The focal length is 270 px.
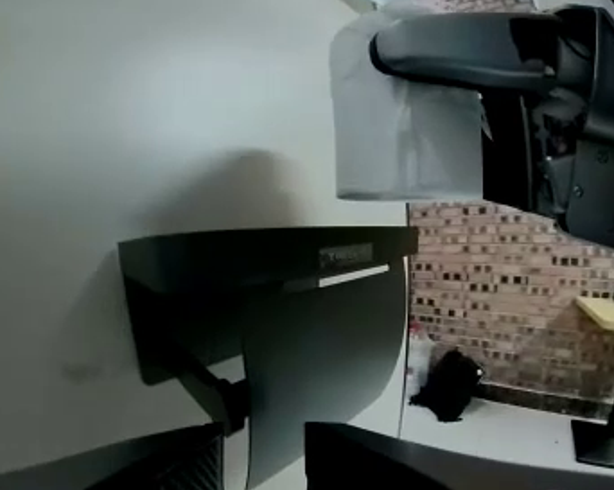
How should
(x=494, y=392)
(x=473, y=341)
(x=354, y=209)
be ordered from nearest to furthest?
(x=354, y=209) < (x=494, y=392) < (x=473, y=341)

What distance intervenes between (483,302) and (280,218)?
211.9 centimetres

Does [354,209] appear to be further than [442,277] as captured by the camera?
No

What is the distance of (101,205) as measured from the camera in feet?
0.456

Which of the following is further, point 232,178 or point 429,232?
point 429,232

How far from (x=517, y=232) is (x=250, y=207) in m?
2.222

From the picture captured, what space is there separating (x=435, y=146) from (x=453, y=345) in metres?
2.279

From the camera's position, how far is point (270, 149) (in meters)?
0.240

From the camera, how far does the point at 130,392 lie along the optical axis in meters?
0.137

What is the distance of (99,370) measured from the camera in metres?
0.126

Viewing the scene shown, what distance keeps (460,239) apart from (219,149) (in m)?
2.322

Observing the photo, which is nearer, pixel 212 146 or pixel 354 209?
pixel 212 146

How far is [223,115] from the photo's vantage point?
0.678ft

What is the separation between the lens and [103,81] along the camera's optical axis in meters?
0.141

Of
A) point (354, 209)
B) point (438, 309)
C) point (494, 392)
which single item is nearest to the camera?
point (354, 209)

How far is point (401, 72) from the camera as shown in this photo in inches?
4.91

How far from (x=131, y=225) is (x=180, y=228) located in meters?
0.033

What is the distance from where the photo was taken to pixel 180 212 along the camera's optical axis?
0.580ft

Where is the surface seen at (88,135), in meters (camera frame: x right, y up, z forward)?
(-0.130, 0.074, 0.135)

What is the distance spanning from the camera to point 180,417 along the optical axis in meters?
0.159

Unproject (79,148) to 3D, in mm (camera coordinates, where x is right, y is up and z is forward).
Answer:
(-133, 65, 131)

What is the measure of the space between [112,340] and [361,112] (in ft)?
0.658

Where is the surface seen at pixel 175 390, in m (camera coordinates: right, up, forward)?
(-0.093, -0.102, 0.160)
